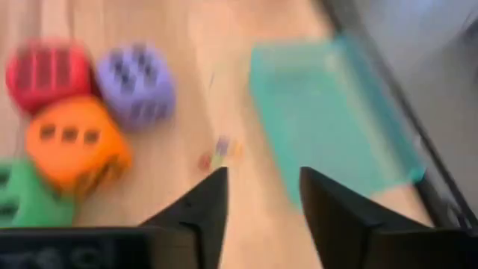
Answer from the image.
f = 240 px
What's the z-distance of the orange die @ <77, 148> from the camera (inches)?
About 9.6 in.

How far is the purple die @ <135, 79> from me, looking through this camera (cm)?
About 28.9 cm.

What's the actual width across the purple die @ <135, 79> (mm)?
About 83 mm.

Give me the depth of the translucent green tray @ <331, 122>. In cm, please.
About 41.4 cm.

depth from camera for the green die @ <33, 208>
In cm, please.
About 22.2 cm.

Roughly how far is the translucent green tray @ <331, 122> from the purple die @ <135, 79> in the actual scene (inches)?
About 12.3 in.

